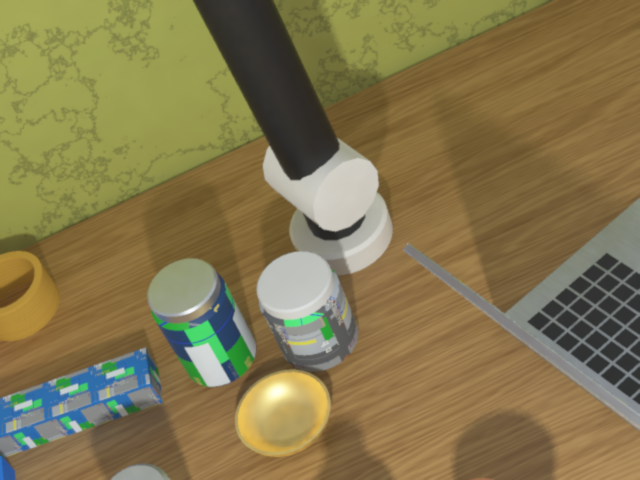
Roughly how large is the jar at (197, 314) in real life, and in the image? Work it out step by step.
Physical size ≈ 13.7 cm
Opposite edges: (168, 266), (237, 378)
Size in the image = √((237 − 168)² + (378 − 266)²) = 132 px
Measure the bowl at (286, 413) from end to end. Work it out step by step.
Physical size ≈ 9.2 cm
Opposite edges: (236, 413), (329, 413)
Size in the image = 329 − 236 = 93 px
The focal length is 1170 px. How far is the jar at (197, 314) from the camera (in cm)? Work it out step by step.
Depth = focal length × physical size ÷ size in the image = 1170 × 13.7 ÷ 132 = 121.4 cm
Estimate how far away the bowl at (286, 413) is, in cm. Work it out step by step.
Depth = focal length × physical size ÷ size in the image = 1170 × 9.2 ÷ 93 = 115.7 cm
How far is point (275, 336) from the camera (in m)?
1.157
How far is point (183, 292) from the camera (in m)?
1.129
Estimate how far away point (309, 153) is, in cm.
114.7
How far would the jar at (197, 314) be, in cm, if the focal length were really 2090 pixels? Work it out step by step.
Depth = focal length × physical size ÷ size in the image = 2090 × 13.7 ÷ 132 = 216.9 cm
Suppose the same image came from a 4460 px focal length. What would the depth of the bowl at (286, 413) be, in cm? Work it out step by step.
Depth = focal length × physical size ÷ size in the image = 4460 × 9.2 ÷ 93 = 441.2 cm
